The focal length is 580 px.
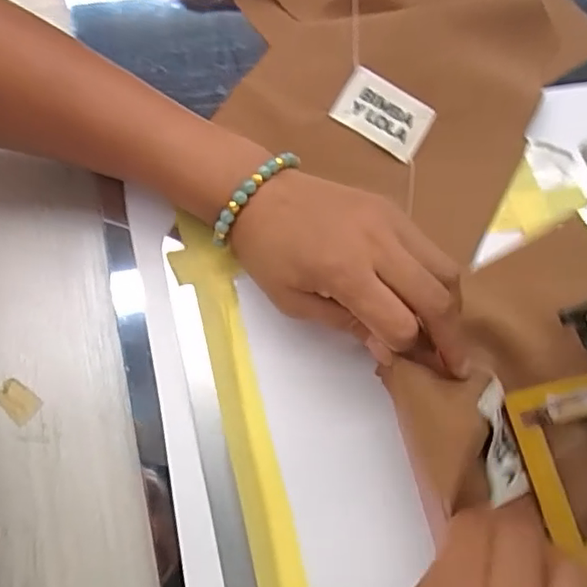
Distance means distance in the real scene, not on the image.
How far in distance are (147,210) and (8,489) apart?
172 mm

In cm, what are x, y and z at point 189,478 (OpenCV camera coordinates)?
(-5.9, 10.4, 32.6)

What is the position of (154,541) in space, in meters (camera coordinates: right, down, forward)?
(-0.075, 0.134, 0.314)

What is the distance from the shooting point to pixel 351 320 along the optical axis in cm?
29.9

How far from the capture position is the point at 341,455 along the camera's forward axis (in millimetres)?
323

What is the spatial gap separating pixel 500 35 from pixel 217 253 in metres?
0.250

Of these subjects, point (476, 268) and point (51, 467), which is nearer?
point (51, 467)

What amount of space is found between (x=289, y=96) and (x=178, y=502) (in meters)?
0.259

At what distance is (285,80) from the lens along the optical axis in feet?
1.274

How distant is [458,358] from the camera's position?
0.301 meters

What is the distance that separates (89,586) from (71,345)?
0.131m

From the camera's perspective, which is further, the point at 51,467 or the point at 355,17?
the point at 355,17

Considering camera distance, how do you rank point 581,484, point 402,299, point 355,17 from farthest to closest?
point 355,17 → point 581,484 → point 402,299

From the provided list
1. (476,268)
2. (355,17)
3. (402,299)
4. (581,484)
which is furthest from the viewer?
(355,17)

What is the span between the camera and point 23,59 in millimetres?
293

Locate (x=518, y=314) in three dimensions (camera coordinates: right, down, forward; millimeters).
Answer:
(137, 13, 357)

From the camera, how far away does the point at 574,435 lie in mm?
320

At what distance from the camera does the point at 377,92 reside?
1.250 ft

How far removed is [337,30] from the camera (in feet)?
1.318

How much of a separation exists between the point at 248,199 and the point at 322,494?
0.540 feet

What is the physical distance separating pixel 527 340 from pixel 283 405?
0.154 meters

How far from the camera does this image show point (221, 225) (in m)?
0.319

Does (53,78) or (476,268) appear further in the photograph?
(476,268)
